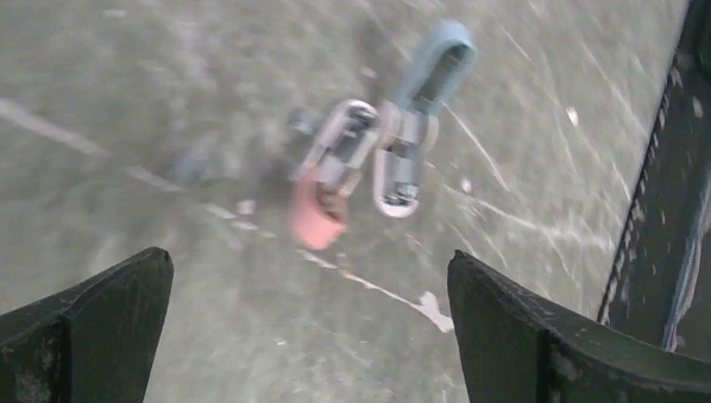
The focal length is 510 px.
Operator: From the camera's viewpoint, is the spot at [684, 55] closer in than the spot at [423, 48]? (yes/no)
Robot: no
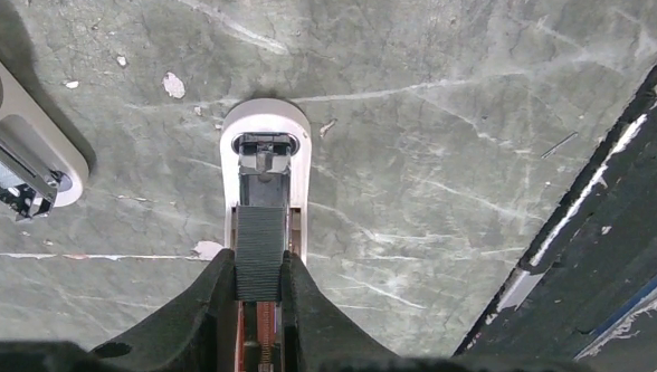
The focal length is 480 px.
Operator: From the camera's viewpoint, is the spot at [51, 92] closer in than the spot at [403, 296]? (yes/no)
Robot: yes
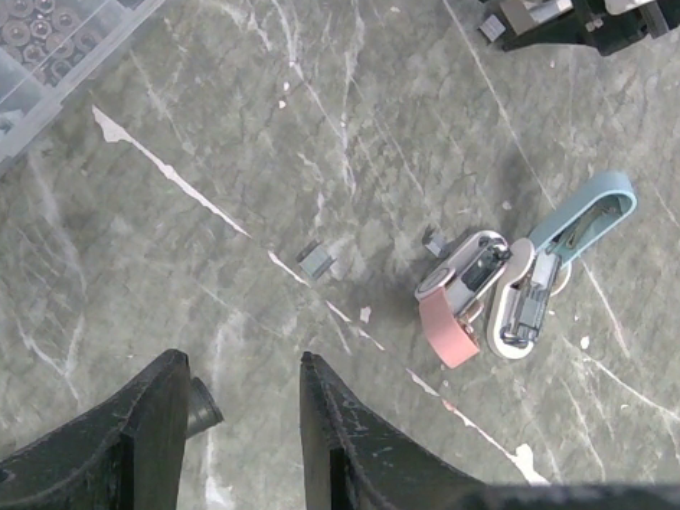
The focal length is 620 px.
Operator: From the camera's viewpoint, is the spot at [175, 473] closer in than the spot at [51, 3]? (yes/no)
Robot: yes
